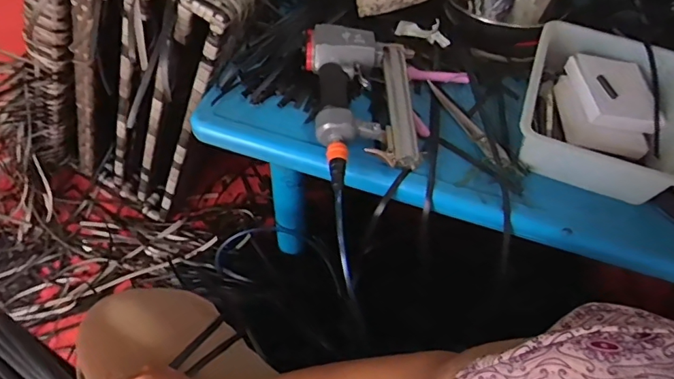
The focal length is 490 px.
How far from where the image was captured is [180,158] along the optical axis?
0.882m

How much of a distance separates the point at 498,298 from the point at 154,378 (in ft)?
1.699

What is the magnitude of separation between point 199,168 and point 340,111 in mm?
663

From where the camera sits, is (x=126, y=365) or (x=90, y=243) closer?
(x=126, y=365)

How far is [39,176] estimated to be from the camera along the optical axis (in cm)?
107.5

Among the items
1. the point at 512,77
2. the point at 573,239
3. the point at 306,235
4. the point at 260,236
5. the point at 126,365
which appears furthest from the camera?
the point at 260,236

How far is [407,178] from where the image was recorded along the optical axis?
2.138 feet

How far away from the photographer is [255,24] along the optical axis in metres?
0.767

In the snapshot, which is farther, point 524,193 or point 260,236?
point 260,236

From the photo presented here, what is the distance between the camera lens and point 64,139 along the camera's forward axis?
3.513ft

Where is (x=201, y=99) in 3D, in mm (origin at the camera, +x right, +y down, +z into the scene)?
(-202, -135, 715)

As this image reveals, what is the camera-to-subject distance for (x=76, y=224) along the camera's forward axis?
1123 mm

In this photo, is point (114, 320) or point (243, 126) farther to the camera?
point (243, 126)

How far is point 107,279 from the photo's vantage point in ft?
3.462

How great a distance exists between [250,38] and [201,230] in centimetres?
51.4

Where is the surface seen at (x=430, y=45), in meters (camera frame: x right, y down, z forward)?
(0.153, -0.237, 0.799)

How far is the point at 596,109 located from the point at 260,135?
46.6 cm

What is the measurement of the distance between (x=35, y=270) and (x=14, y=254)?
0.064m

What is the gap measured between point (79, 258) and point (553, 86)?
1013mm

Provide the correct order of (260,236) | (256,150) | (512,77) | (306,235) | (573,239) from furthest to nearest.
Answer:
1. (260,236)
2. (306,235)
3. (512,77)
4. (256,150)
5. (573,239)

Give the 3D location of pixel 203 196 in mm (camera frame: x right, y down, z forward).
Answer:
(-335, 16, 1204)

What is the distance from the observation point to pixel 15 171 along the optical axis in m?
1.050

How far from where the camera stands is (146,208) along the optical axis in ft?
3.760
